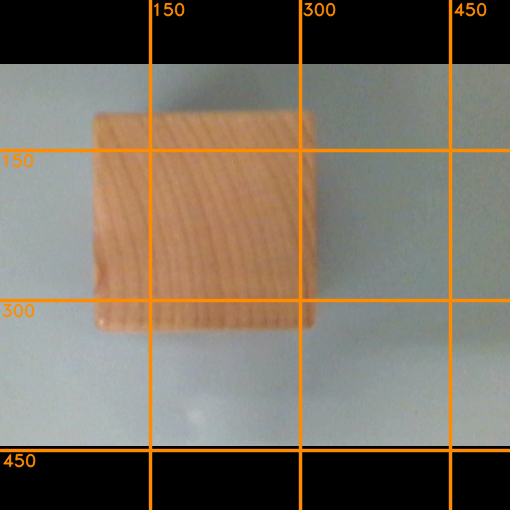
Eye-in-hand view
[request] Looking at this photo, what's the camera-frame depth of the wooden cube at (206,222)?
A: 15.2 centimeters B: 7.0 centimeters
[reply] A
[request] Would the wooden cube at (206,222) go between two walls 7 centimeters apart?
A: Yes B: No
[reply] A
